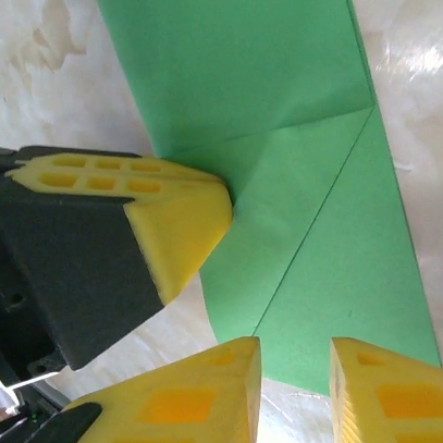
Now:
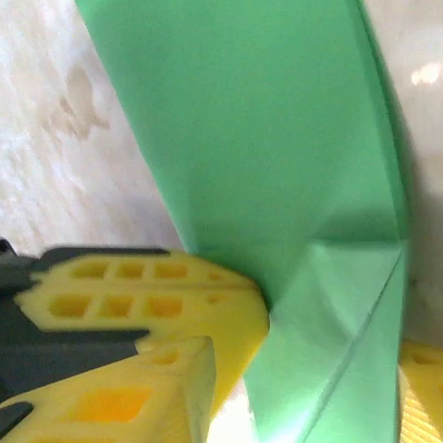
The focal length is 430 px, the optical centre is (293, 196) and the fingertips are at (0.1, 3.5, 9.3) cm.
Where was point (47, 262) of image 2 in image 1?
[27, 155]
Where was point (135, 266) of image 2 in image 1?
[112, 161]
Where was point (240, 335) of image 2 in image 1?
[209, 215]
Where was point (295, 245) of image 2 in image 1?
[260, 137]
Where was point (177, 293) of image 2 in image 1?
[155, 180]
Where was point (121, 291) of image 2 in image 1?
[103, 175]
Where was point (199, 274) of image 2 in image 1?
[172, 170]
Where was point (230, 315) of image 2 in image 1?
[201, 198]
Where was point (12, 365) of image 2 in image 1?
[10, 217]
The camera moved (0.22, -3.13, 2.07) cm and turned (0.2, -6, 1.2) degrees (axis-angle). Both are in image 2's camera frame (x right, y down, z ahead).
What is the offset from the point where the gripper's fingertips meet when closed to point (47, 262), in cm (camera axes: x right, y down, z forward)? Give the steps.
In image 1: (27, 155)
Lens distortion: small
Corrected for the turn = (27, 155) rotated by (-0.2, 6, -1.2) degrees = (85, 164)
Parallax in y = 164 - 262 = -98 px
Pixels from centre = 164 - 196 = -32 px
Depth = (focal length × move down - pixels from centre × move ahead) / parallax = (430 × (-3.13) - (-32) × 2.07) / (-98) = (-1345.9 - (-66.24)) / (-98) = -1279.66 / (-98) = 13.1 cm
Right of the camera = (x - centre x) × depth / focal length = (47 - 293) × 13.1 / 430 = -7.5 cm
Down from the camera = (y - centre y) × depth / focal length = (262 - 196) × 13.1 / 430 = 2.0 cm
From the fingertips = (right, down, depth) - fingertips = (-7.5, 2.0, 13.1) - (0.1, 3.5, 9.3) = (-7.6, -1.5, 3.8) cm
Between the fingers? no
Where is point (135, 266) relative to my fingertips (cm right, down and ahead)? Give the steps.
In image 1: (112, 161)
Lens distortion: small
Corrected for the turn = (112, 161) rotated by (-0.2, 6, -1.2) degrees = (162, 167)
Parallax in y = 167 - 266 = -99 px
Pixels from centre = 167 - 196 = -29 px
Depth = (focal length × move down - pixels from centre × move ahead) / parallax = (430 × (-3.13) - (-29) × 2.07) / (-99) = (-1345.9 - (-60.03)) / (-99) = -1285.87 / (-99) = 13.0 cm
Right of the camera = (x - centre x) × depth / focal length = (135 - 293) × 13.0 / 430 = -4.8 cm
Down from the camera = (y - centre y) × depth / focal length = (266 - 196) × 13.0 / 430 = 2.1 cm
From the fingertips = (right, down, depth) - fingertips = (-4.8, 2.1, 13.0) - (0.1, 3.5, 9.3) = (-4.9, -1.4, 3.7) cm
Between the fingers? no
